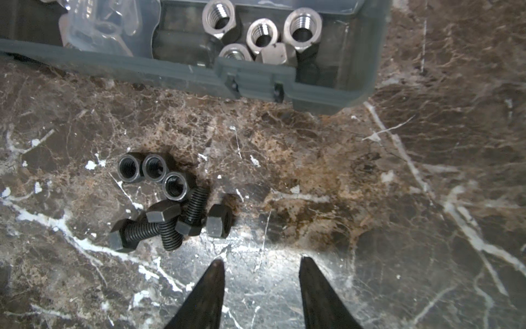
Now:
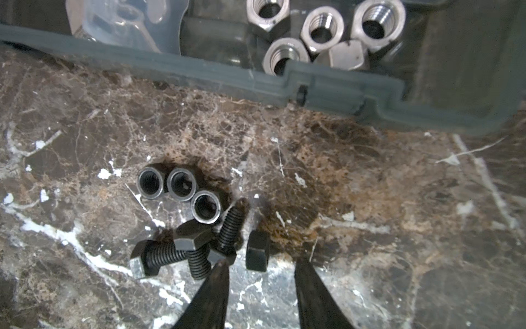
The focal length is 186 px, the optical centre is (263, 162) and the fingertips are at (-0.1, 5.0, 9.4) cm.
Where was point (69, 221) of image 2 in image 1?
[60, 209]
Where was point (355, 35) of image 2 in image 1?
[285, 39]
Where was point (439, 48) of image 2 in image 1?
[353, 47]
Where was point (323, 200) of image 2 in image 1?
[274, 176]
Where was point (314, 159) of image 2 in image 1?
[265, 142]
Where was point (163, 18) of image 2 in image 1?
[137, 31]
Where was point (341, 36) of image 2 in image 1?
[275, 41]
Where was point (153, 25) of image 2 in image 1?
[129, 37]
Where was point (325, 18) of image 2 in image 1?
[263, 27]
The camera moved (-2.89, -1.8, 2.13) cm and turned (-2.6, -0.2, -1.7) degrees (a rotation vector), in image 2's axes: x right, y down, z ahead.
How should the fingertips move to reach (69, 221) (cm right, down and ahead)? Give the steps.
In image 1: (60, 209)
Lens distortion: small
Corrected for the turn = (60, 209) rotated by (2.6, 0.2, 1.7) degrees = (62, 194)
Disparity in y = 194 − 221 = -27 px
Pixels from centre = 194 − 162 = 32 px
Depth = (focal length × move down − pixels from centre × move ahead) / disparity = (186 × (-1.8) − 32 × 2.13) / (-27) = (-334.8 − 68.16) / (-27) = -402.96 / (-27) = 14.9 cm
Right of the camera ≈ -15.6 cm
Down from the camera ≈ 4.5 cm
Offset = (right, down, depth) − fingertips = (-15.6, 4.5, 14.9) − (-0.1, 5.0, 9.4) = (-15.5, -0.5, 5.5) cm
Would closing now pinch that exact spot? no
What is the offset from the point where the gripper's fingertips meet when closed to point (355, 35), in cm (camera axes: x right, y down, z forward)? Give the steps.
In image 1: (285, 39)
Lens distortion: small
Corrected for the turn = (285, 39) rotated by (2.6, 0.2, 1.7) degrees = (290, 27)
Disparity in x = 290 − 355 = -65 px
Pixels from centre = 290 − 263 = 27 px
Depth = (focal length × move right − pixels from centre × move ahead) / disparity = (186 × (-2.89) − 27 × 2.13) / (-65) = (-537.54 − 57.51) / (-65) = -595.05 / (-65) = 9.2 cm
Right of the camera ≈ 4.6 cm
Down from the camera ≈ -5.9 cm
Offset = (right, down, depth) − fingertips = (4.6, -5.9, 9.2) − (-0.1, 5.0, 9.4) = (4.7, -10.9, -0.2) cm
Would closing now pinch that exact spot? no
